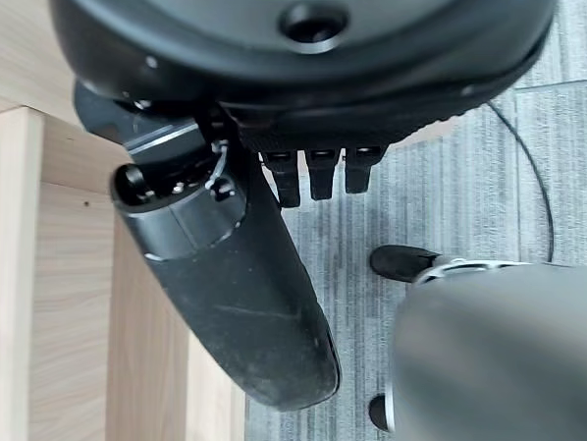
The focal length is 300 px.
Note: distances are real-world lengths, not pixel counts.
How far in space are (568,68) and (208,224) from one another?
2.486 feet

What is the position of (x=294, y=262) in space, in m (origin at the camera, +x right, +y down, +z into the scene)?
(0.000, 0.013, 0.092)

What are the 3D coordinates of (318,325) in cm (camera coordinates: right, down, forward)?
(0.9, 3.6, 10.2)

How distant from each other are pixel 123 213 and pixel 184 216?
0.047 ft

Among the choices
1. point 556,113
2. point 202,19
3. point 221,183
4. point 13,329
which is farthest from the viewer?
point 556,113

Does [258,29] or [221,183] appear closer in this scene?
[258,29]

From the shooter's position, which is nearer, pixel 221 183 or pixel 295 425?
pixel 221 183

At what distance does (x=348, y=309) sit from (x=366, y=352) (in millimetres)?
89

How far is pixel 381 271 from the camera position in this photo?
58.7 cm

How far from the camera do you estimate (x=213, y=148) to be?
66 millimetres

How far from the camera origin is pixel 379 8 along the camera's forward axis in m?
0.042

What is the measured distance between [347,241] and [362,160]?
0.538 m

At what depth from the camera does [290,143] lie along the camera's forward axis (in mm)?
72

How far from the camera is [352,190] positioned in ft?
0.485

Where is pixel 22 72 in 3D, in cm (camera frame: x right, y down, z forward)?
(-21.5, -11.7, 23.0)

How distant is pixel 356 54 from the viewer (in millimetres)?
47

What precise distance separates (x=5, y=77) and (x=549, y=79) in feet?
2.562

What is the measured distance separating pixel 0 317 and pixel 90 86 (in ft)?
1.155

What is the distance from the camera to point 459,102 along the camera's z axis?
58 millimetres

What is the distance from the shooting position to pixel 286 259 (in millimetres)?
86

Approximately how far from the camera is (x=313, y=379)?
0.105 meters

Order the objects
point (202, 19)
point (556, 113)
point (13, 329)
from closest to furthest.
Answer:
point (202, 19), point (13, 329), point (556, 113)

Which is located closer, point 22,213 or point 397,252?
point 22,213
